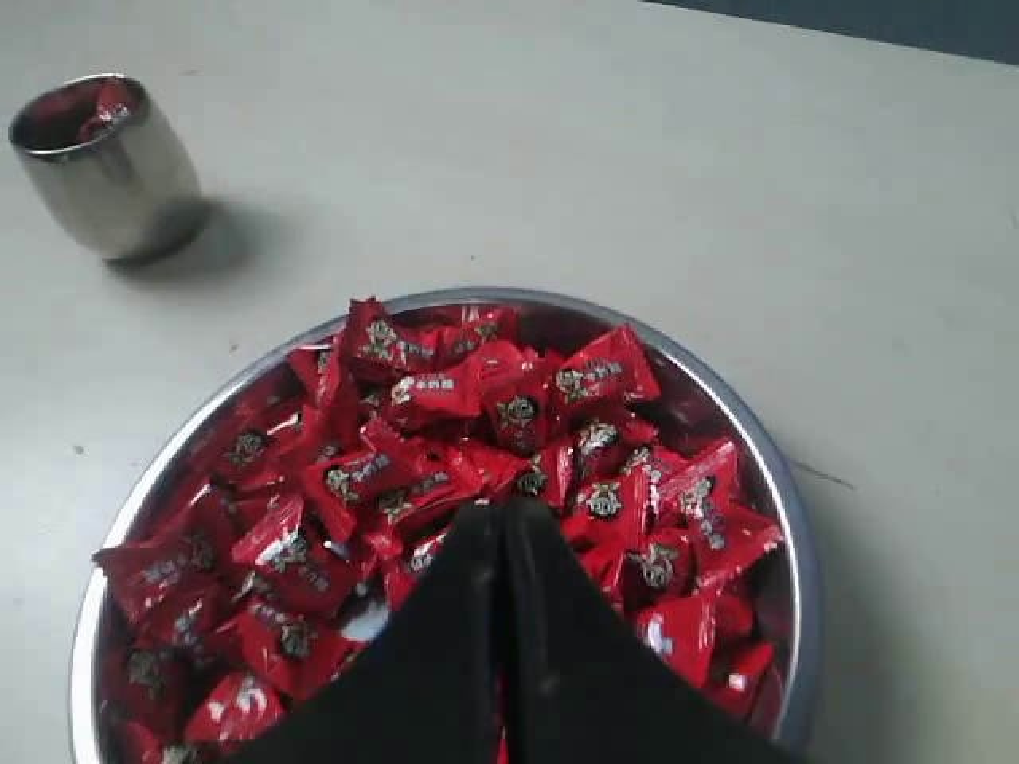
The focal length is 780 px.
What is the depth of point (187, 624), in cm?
25.4
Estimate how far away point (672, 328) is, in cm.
34.9
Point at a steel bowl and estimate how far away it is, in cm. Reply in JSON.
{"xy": [558, 322], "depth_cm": 31.9}
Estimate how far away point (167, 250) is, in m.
0.420
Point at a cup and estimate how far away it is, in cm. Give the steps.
Location: (118, 183)
Opposite edges: (48, 208), (173, 132)
Size in the image = √((173 − 48)² + (208 − 132)²) = 146 px
Actual size ≈ 6.9 cm
Depth = focal length × actual size ÷ size in the image = 780 × 6.9 ÷ 146 = 36.9 cm
